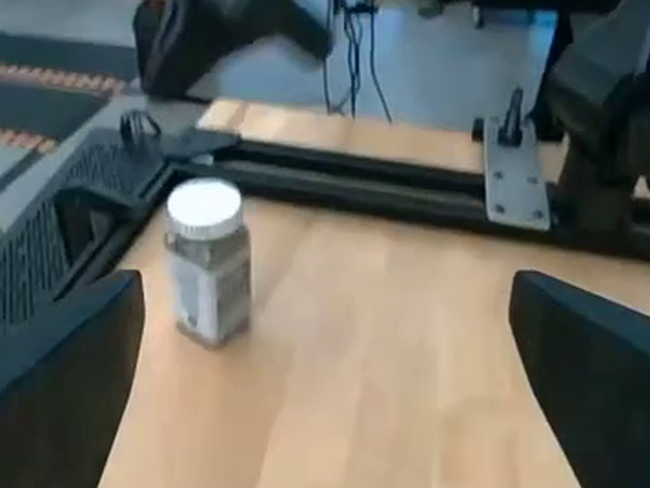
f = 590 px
What's the horizontal direction, as seen in this image, that the white lid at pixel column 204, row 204 should be moved to line up with the gripper?
[1] right
[2] left
1
Looking at this wrist camera image, in which direction, left or right, would the white-lidded spice jar have to be shifted to sit in line with the gripper?
[1] left
[2] right
2
Quick check: if the gripper pushes 100 millimetres straight ahead, do the fingertips stop short of the white-lidded spice jar?
[1] Yes
[2] No
1
